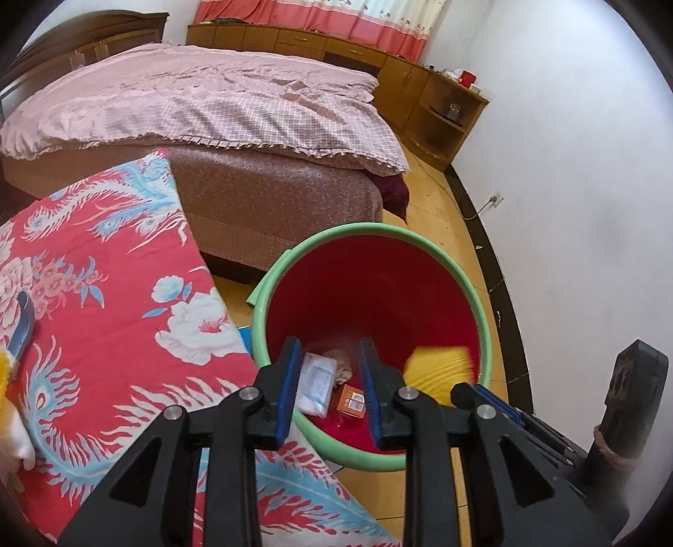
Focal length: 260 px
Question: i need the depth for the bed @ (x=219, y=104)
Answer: 18.5 in

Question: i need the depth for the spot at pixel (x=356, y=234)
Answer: 11.0 in

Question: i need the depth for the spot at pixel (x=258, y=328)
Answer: 7.5 in

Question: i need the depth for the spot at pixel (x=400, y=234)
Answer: 11.1 in

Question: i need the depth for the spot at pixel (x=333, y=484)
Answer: 4.5 in

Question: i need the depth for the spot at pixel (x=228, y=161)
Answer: 18.5 in

